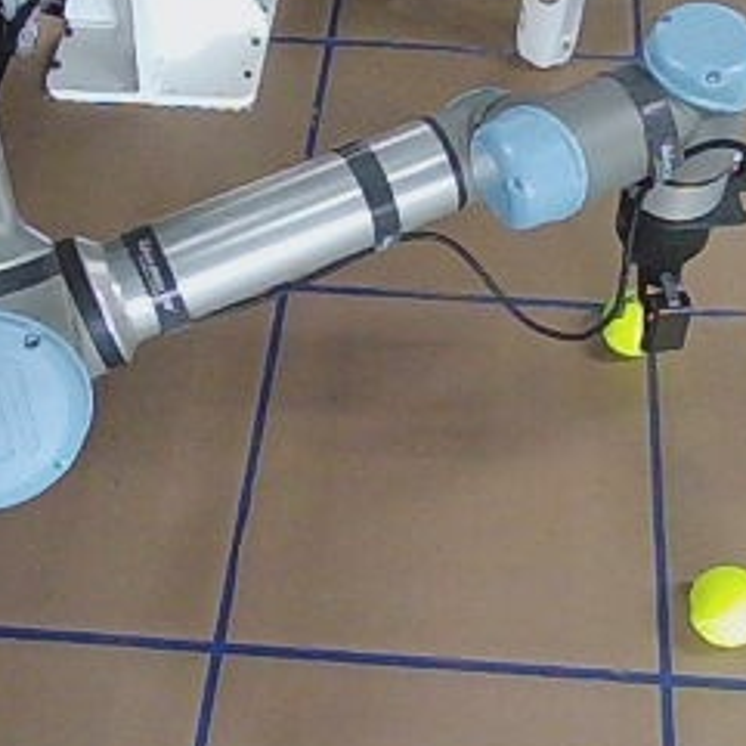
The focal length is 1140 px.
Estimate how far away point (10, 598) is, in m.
1.05
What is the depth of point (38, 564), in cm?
106.5
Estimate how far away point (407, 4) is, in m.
1.52
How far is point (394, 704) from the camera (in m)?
0.99
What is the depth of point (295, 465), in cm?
112.4
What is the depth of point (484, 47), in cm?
147.2
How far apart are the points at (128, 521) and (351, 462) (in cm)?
21.9
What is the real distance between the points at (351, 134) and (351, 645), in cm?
63.8
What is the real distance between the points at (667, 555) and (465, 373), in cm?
27.5
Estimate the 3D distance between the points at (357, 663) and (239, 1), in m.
0.84
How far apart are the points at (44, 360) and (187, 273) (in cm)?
18.9
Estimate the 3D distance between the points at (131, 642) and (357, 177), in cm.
49.2
